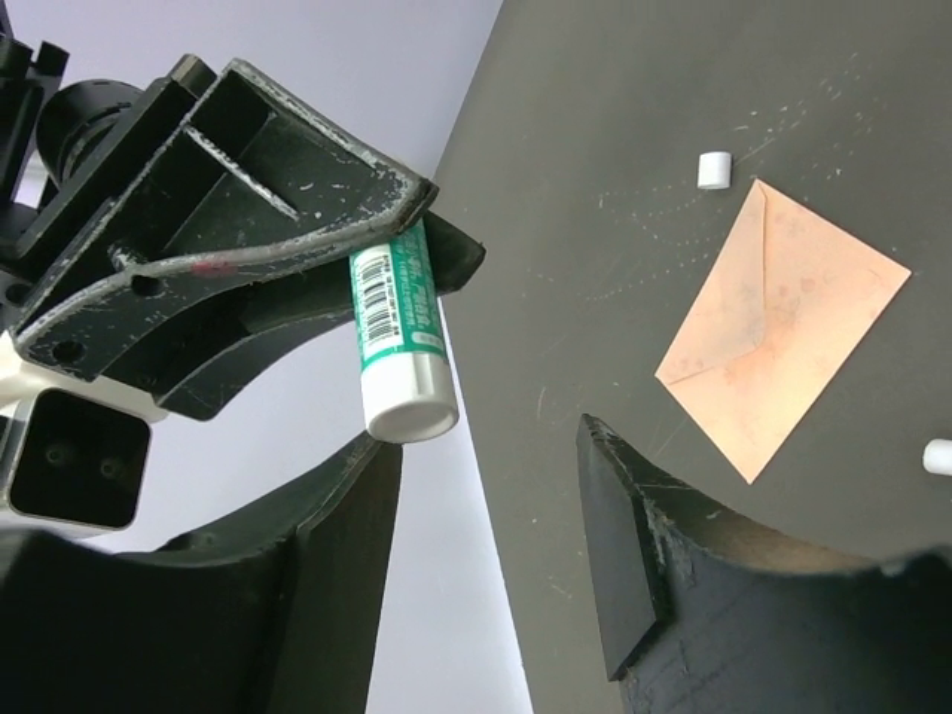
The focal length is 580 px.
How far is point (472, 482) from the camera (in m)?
0.811
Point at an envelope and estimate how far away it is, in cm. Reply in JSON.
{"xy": [795, 290], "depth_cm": 34.1}
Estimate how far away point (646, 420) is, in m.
0.469
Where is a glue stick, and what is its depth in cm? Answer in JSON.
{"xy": [408, 390], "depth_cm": 11.5}
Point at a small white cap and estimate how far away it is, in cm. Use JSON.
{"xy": [716, 162], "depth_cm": 37.9}
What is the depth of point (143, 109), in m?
0.162
